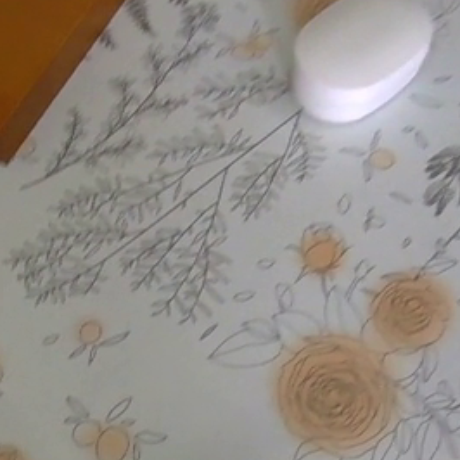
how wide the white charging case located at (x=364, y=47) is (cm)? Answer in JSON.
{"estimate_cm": 5.9}

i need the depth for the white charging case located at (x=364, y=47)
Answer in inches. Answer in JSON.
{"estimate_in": 10.0}

